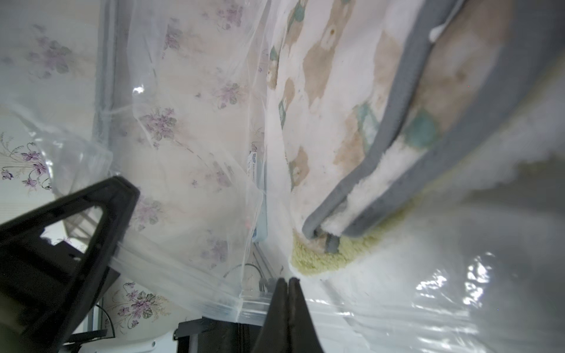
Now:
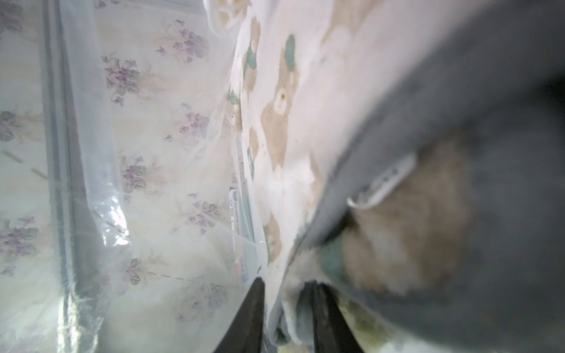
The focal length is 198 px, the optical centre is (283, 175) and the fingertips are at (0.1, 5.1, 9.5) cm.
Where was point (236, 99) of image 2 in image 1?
[276, 55]
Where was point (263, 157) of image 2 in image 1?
[298, 101]
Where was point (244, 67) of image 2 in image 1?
[290, 22]
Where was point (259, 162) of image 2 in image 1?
[292, 108]
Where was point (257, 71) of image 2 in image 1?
[303, 23]
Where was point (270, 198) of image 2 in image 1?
[301, 133]
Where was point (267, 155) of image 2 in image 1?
[303, 97]
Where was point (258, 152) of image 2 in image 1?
[293, 99]
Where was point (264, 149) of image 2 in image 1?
[301, 93]
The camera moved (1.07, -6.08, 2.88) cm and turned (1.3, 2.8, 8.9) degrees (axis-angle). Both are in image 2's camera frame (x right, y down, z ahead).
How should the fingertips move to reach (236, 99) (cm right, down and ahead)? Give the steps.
Same point in image 1: (276, 55)
Lens distortion: small, but non-square pixels can throw off triangulation
Estimated depth: about 28.2 cm
Right of the camera: about -6.7 cm
Down from the camera: about -10.1 cm
From the fingertips = (right, down, depth) - fingertips = (-6.7, -10.1, 28.2) - (0.1, 5.1, 9.5) = (-6.8, -15.2, 18.7) cm
Between the fingers? no
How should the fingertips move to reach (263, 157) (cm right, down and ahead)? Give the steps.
Same point in image 1: (298, 101)
Lens distortion: small, but non-square pixels can throw off triangulation
Estimated depth: about 16.7 cm
Right of the camera = (x - centre x) * depth / focal length = (263 - 283) * 16.7 / 198 = -1.7 cm
Down from the camera = (y - centre y) * depth / focal length = (157 - 175) * 16.7 / 198 = -1.5 cm
From the fingertips = (right, down, depth) - fingertips = (-1.7, -1.5, 16.7) - (0.1, 5.1, 9.5) = (-1.8, -6.6, 7.2) cm
Between the fingers? no
